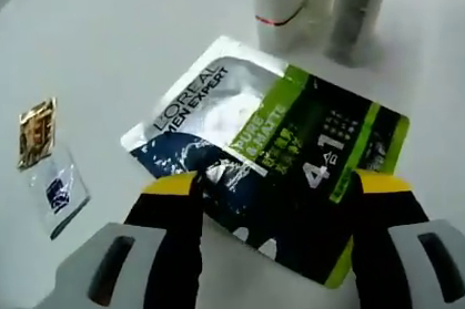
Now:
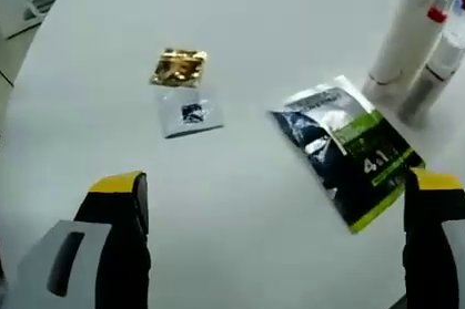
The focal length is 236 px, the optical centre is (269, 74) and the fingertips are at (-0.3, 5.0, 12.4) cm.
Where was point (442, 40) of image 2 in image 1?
out of view
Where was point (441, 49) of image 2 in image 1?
out of view
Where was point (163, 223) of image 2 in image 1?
out of view
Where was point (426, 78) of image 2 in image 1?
out of view
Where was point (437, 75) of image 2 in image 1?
out of view
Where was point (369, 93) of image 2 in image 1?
[270, 45]
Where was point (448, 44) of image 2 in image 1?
out of view
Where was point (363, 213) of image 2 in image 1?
[337, 254]
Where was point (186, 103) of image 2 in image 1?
[47, 184]
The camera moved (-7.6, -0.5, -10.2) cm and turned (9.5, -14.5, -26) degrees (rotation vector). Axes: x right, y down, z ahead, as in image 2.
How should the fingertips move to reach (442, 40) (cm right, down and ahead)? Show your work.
Match in image 1: out of view, so can't triangulate
Depth by eye ≈ 18.6 cm
Right of the camera ≈ 17.1 cm
Down from the camera ≈ -3.4 cm
From the fingertips = (right, down, depth) - fingertips = (17.1, -3.4, 18.6) - (-0.3, 5.0, 12.4) = (17.4, -8.4, 6.2) cm
Would closing now pinch that exact spot? no
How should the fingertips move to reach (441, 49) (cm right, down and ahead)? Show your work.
Match in image 1: out of view, so can't triangulate
Depth by eye ≈ 18.9 cm
Right of the camera ≈ 17.2 cm
Down from the camera ≈ -2.6 cm
From the fingertips = (right, down, depth) - fingertips = (17.2, -2.6, 18.9) - (-0.3, 5.0, 12.4) = (17.5, -7.6, 6.5) cm
Would closing now pinch that exact spot? no
